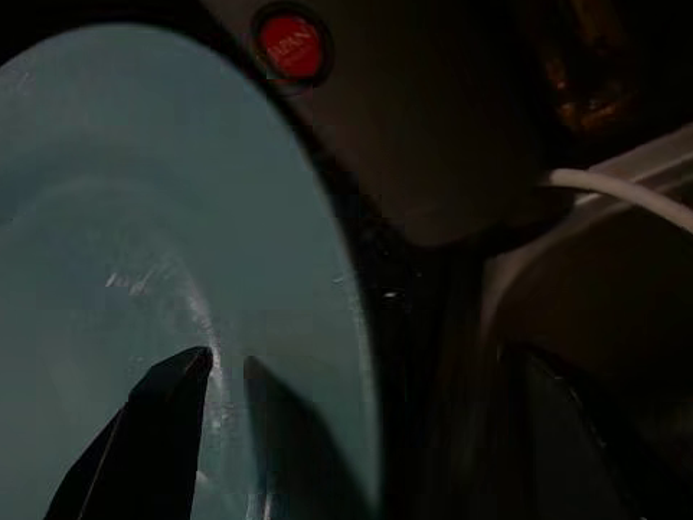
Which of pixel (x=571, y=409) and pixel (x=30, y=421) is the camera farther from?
Pixel (x=30, y=421) is more distant.
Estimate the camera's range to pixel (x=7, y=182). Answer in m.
0.159 m or so.
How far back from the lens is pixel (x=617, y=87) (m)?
Maybe 0.363 m.
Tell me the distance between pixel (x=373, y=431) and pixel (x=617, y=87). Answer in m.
Roughly 0.340 m.
